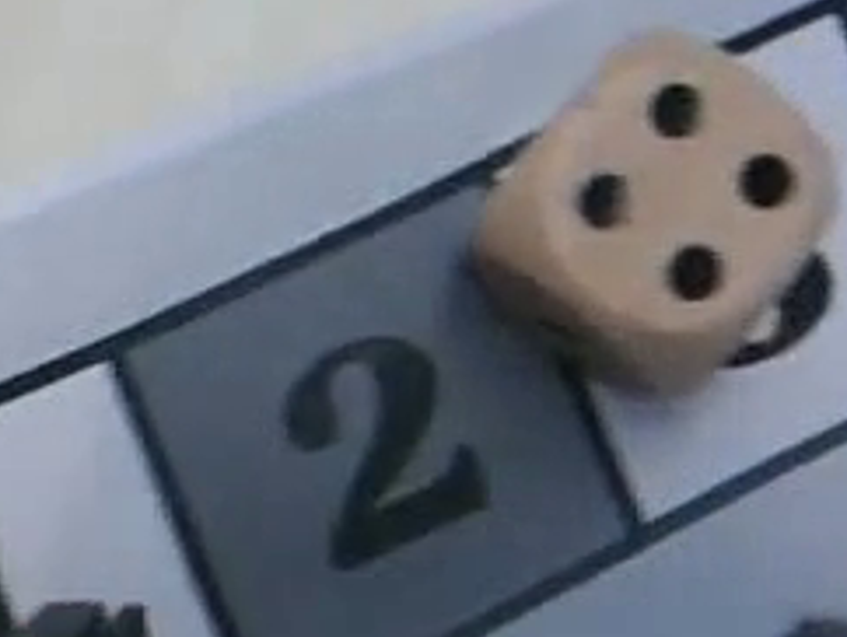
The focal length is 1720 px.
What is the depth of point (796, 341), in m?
0.195
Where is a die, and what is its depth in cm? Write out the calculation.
Location: (670, 201)
Edge pixels: (548, 123), (768, 307)
Size in the image = sqrt((768 - 548)^2 + (307 - 123)^2) = 287 px
Real size ≈ 2.8 cm
Distance = focal length * real size / size in the image = 1720 * 2.8 / 287 = 16.8 cm
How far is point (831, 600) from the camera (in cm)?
19.2
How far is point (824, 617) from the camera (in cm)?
19.2
